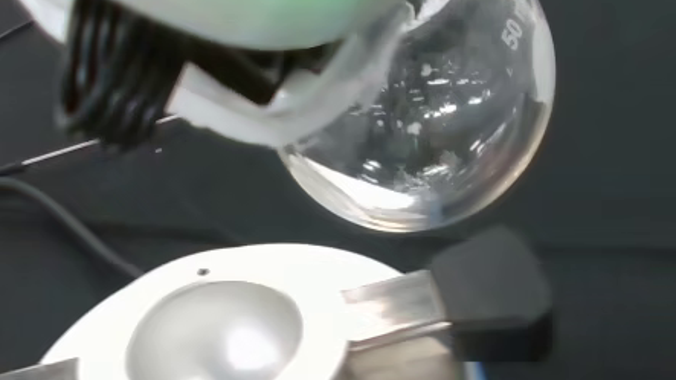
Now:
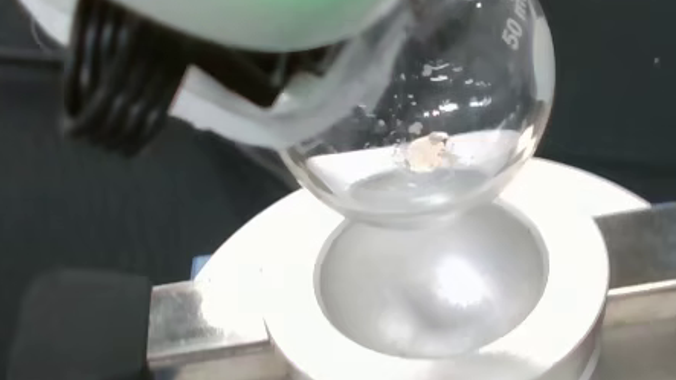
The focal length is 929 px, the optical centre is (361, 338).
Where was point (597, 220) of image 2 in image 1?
[343, 292]
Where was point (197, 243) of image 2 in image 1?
hidden
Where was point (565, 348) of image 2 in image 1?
out of view
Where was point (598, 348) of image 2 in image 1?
out of view
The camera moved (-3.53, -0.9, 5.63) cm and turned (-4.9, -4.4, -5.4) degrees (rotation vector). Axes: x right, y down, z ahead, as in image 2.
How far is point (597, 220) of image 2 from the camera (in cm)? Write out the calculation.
Same point in image 1: (343, 292)
Lens distortion: small
Corrected for the turn = (343, 292) rotated by (4.9, 4.4, 5.4) degrees = (423, 214)
Shift in x = 423 - 597 = -174 px
Pixels from centre = 423 - 361 = 62 px
Depth = (focal length * move right - pixels from centre * move ahead) / shift = (929 * (-3.53) - 62 * 5.63) / (-174) = (-3279.37 - 349.06) / (-174) = -3628.43 / (-174) = 20.9 cm
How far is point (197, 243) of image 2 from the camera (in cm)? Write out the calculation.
Same point in image 1: hidden, so can't triangulate
Depth: about 39.4 cm
